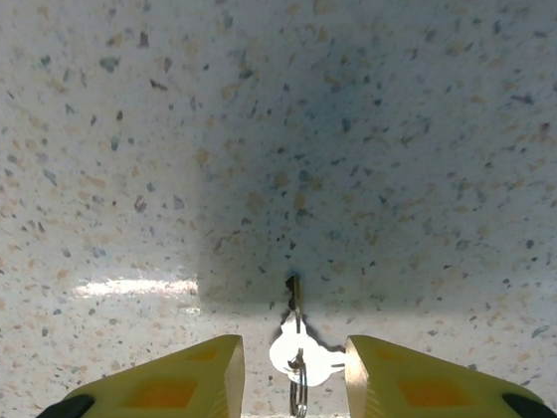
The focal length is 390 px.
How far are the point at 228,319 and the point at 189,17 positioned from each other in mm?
78

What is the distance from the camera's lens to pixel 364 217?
100 mm

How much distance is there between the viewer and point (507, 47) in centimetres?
8.6

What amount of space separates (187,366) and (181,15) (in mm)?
75

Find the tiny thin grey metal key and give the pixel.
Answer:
[293, 338]

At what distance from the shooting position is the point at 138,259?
0.105 m

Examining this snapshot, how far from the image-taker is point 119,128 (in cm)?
9.5

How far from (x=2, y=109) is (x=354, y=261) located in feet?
0.312

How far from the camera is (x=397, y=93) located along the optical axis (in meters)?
0.090

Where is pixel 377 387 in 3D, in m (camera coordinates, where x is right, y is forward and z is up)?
(0.017, 0.065, -0.030)

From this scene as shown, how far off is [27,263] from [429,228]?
4.26 inches

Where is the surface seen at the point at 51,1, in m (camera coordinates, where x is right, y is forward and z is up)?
(-0.051, 0.087, 0.046)

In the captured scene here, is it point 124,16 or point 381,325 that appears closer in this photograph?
point 124,16

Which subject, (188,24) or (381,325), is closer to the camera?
(188,24)

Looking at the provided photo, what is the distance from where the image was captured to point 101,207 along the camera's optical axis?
101 millimetres

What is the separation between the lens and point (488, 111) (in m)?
0.091

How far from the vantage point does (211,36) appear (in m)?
0.088
